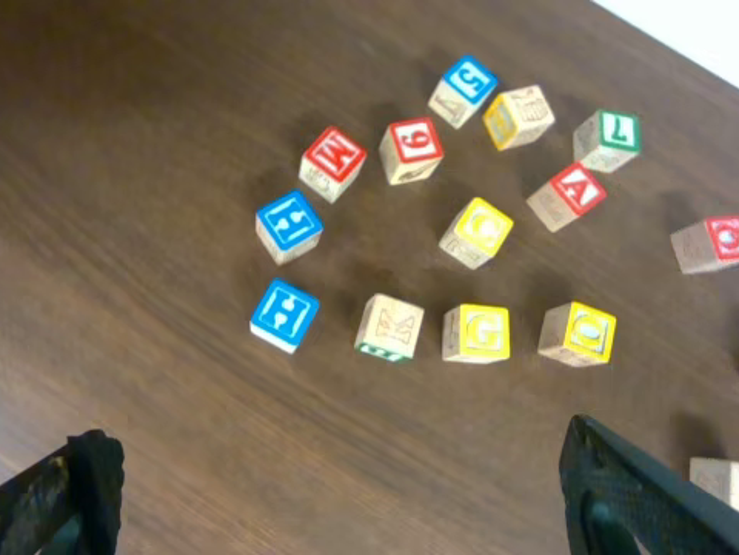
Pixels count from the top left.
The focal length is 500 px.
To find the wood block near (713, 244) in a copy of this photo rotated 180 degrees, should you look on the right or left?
left
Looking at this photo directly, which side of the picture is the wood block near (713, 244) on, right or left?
right
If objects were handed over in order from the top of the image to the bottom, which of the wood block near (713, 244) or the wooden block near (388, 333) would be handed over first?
the wood block
